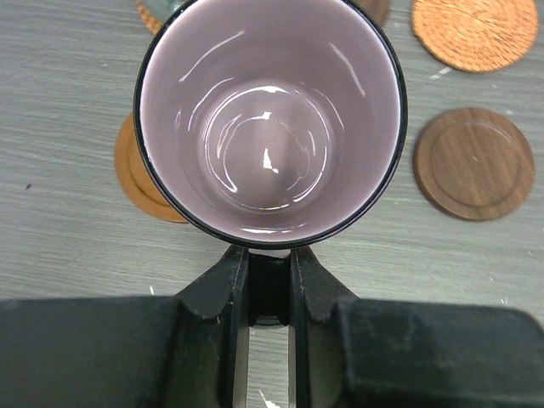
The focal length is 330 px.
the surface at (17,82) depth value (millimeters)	281
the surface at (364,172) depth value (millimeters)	117
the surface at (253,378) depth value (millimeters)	240
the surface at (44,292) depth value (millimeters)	252
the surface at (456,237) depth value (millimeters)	250
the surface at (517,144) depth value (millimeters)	254
